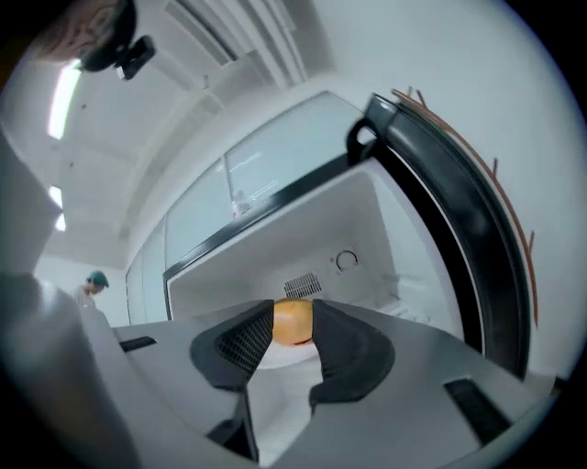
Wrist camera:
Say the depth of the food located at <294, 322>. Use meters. Roughly 0.149 meters
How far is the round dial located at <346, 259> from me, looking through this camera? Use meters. Roughly 0.285 meters
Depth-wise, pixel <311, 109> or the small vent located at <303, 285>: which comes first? The small vent located at <303, 285>
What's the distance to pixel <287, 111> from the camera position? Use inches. Roughly 35.7 inches
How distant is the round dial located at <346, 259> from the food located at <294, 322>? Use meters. Roughly 0.183 meters
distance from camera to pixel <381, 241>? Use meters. Roughly 0.158 meters
